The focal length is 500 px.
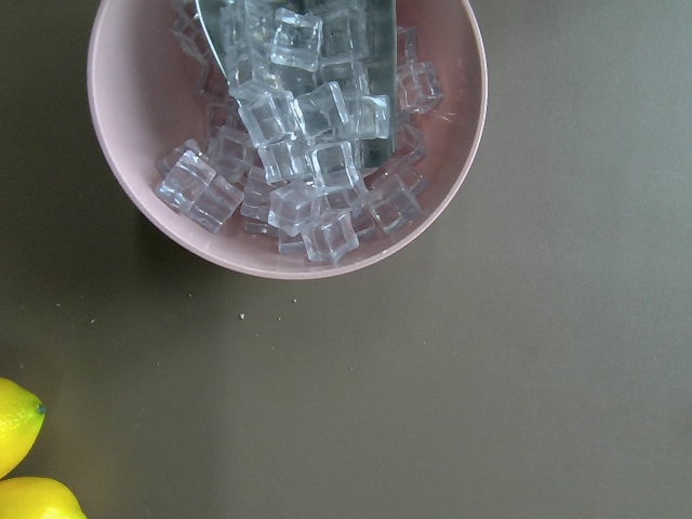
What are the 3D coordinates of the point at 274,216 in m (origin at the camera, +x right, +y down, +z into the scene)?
(-0.041, -0.023, 0.278)

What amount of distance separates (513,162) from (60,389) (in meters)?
0.35

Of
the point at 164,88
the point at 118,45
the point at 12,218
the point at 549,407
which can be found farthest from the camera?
the point at 549,407

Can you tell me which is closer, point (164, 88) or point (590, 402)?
point (164, 88)

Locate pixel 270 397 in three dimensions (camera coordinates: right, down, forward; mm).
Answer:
(-53, 97, 348)

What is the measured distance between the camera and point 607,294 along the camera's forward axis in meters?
0.37

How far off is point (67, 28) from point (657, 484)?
1.757 feet

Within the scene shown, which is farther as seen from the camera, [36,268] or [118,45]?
[36,268]

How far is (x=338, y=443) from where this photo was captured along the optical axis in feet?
1.16

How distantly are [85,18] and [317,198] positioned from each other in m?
0.21

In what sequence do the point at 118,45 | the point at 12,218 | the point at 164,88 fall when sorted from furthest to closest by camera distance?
1. the point at 12,218
2. the point at 164,88
3. the point at 118,45

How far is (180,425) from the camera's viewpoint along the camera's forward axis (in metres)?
0.34

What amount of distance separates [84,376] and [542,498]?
1.101 feet

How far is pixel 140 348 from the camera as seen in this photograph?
339 mm

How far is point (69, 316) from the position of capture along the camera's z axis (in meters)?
0.33

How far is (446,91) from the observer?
0.978ft

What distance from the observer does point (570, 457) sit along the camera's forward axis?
369mm

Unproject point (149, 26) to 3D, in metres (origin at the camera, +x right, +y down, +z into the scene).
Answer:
(-0.109, -0.127, 0.274)

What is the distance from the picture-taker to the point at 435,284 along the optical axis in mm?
359

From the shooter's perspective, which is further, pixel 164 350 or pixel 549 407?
pixel 549 407

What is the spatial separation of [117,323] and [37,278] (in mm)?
60

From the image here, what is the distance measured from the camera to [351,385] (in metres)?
0.35

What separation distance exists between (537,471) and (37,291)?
37.3 centimetres
